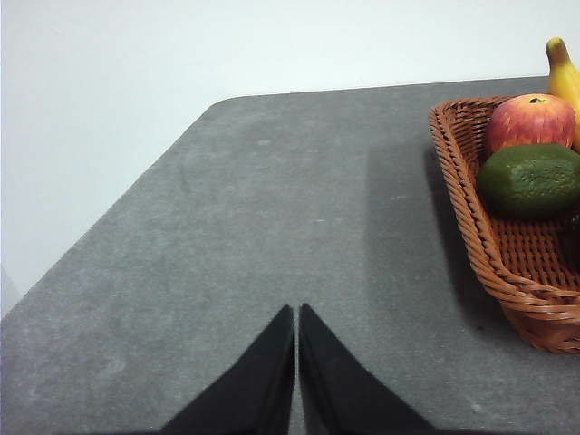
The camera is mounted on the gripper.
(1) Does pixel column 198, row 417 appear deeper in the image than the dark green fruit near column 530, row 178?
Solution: no
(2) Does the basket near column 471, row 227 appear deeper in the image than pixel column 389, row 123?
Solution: no
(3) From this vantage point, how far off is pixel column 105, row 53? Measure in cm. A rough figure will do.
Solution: Pixel column 105, row 53 sits about 74 cm away.
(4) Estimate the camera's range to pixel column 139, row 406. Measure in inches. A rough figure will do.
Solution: Somewhere near 9 in.
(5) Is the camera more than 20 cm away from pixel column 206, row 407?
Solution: no
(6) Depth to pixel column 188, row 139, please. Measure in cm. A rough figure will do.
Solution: 60 cm from the camera.
